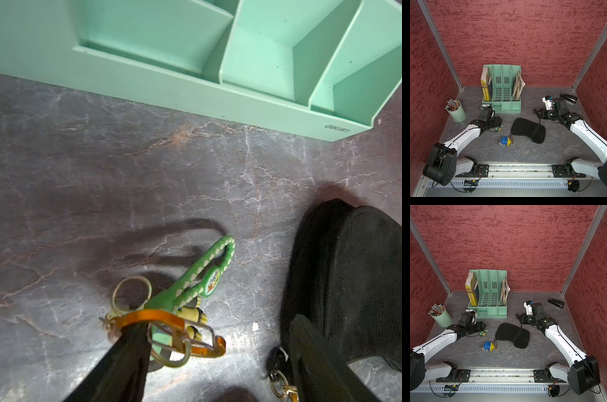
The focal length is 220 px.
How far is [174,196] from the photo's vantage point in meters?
0.17

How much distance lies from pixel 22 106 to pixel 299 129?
21.1 centimetres

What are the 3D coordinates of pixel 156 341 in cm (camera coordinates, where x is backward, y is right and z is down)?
(-10.7, -2.0, 6.1)

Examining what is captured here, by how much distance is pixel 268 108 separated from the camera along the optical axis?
0.17 metres

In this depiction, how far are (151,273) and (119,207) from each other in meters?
0.05

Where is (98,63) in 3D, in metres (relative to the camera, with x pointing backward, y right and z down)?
(-0.128, -0.055, -0.070)

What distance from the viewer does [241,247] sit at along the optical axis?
192mm

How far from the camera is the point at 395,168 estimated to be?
0.28 m

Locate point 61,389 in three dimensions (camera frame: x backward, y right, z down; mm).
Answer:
(-144, -83, 106)

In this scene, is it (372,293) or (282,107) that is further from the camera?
(372,293)

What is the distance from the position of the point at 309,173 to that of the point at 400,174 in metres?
0.17

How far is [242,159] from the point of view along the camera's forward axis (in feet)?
0.65

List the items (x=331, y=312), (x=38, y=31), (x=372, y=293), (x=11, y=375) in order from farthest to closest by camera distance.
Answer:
(x=372, y=293) → (x=331, y=312) → (x=11, y=375) → (x=38, y=31)

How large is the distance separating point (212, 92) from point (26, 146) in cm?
11.8

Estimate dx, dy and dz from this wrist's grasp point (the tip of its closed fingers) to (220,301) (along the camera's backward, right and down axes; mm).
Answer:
(-87, 8, 26)

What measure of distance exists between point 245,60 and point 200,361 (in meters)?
0.22

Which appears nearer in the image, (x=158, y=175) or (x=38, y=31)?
(x=38, y=31)

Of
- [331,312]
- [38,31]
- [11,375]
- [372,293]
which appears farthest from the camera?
[372,293]

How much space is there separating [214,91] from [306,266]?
6.07 inches

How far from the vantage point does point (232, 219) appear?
191 mm

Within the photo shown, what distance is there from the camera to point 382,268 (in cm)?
20.6

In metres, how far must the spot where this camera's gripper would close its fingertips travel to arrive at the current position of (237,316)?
0.10

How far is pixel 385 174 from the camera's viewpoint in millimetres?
273

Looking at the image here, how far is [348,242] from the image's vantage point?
0.599ft

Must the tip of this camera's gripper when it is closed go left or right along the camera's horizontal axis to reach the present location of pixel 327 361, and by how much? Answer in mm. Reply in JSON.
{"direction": "right", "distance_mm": 30}

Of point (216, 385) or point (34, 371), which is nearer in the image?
point (34, 371)

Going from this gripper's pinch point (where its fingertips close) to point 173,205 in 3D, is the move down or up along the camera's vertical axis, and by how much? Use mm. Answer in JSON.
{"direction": "up", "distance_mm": 47}
